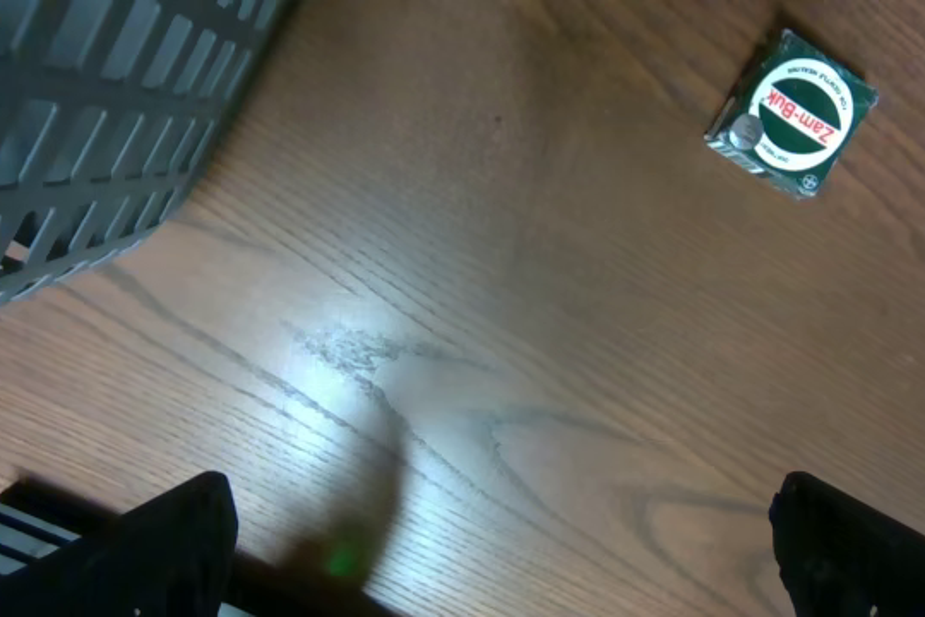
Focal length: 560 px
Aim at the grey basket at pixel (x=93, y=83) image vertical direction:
up
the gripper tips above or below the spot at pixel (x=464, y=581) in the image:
above
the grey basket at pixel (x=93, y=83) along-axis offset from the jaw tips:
4 inches
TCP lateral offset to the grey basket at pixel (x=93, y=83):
left by 5 inches
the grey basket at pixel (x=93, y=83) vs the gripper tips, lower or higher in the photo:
higher
